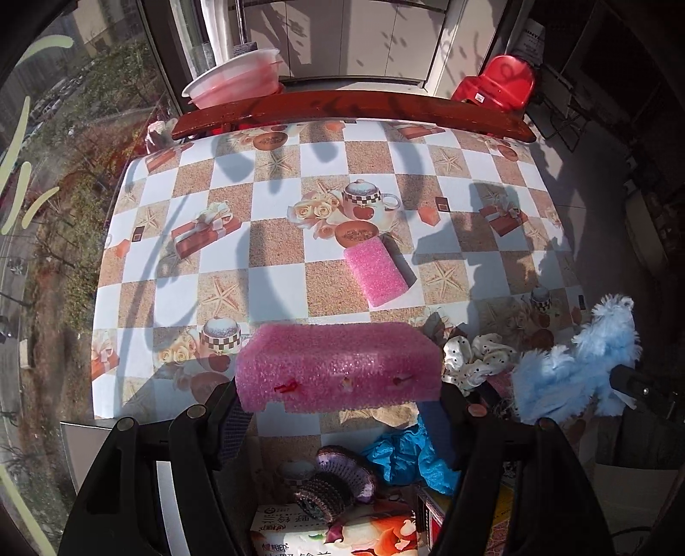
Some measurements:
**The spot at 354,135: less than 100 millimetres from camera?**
No.

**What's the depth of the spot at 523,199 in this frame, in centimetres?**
35 centimetres.

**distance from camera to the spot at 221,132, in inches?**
21 inches.

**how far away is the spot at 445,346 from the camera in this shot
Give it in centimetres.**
26 centimetres.

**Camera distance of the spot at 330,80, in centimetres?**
122 centimetres.

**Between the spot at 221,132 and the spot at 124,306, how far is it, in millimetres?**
489 millimetres.

